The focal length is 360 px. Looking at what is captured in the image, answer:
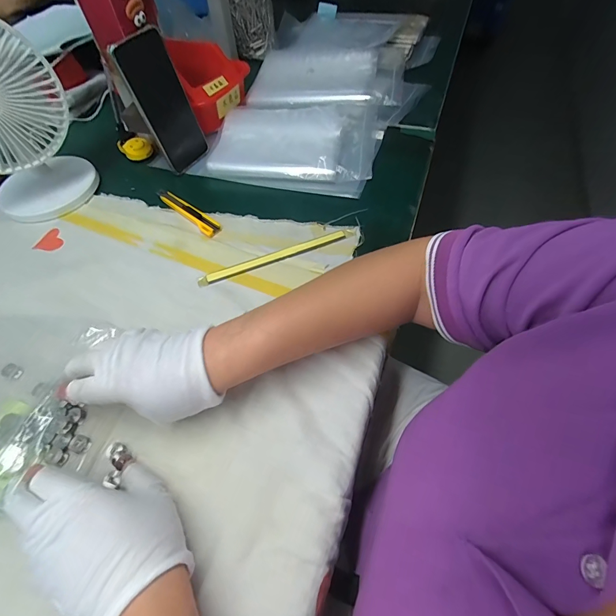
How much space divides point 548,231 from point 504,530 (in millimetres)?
186

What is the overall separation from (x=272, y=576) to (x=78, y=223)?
480 millimetres

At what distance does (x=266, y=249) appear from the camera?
44.8 cm

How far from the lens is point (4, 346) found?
0.377 m

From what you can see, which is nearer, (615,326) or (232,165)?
(615,326)

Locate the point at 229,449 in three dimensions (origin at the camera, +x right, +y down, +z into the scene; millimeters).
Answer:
(-68, 122, 309)

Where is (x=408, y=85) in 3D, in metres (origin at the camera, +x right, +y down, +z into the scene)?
(0.178, -0.396, 0.635)

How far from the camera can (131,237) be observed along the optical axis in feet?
1.540

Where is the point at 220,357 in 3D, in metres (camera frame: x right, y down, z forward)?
(-0.069, 0.039, 0.282)

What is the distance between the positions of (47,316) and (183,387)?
0.227 metres

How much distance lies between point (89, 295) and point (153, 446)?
0.202m

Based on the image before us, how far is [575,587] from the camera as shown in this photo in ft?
0.491

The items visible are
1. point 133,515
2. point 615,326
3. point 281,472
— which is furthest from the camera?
point 281,472

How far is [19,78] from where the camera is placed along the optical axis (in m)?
0.410

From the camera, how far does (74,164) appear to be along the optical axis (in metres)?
0.547

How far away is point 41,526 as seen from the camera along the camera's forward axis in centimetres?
23.5

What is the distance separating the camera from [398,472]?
0.868 ft

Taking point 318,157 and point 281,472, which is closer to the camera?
point 281,472

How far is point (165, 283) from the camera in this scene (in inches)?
16.47

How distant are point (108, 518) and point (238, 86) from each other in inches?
25.28

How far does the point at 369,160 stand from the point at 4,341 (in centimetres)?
50.2

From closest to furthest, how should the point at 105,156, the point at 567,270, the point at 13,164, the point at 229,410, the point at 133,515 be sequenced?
the point at 567,270
the point at 133,515
the point at 229,410
the point at 13,164
the point at 105,156

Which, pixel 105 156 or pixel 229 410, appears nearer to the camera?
pixel 229 410
